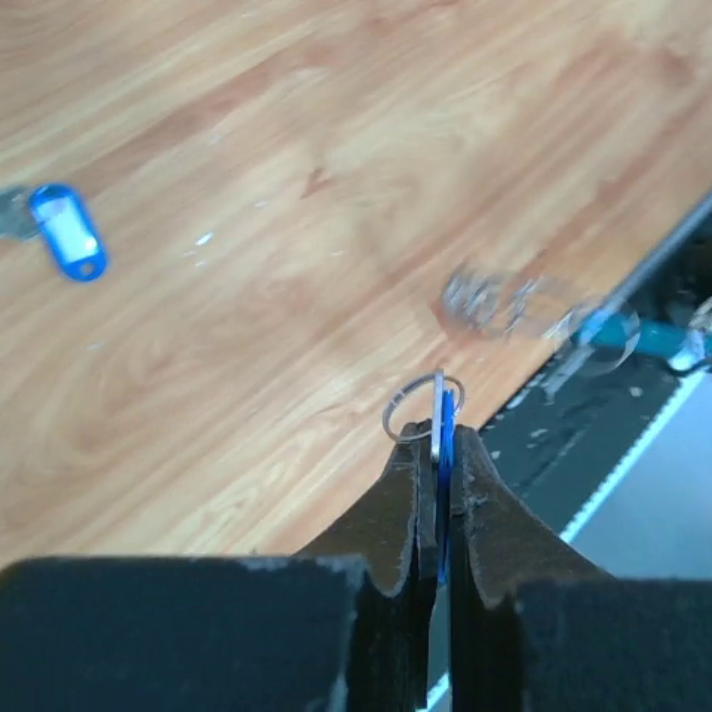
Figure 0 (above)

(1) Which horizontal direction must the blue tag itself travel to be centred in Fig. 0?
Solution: right
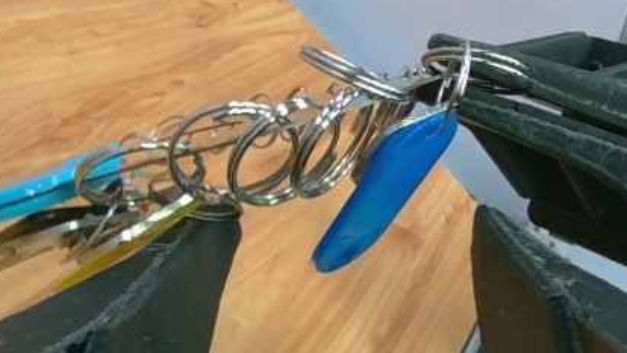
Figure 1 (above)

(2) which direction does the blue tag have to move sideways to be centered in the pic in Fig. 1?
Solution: left
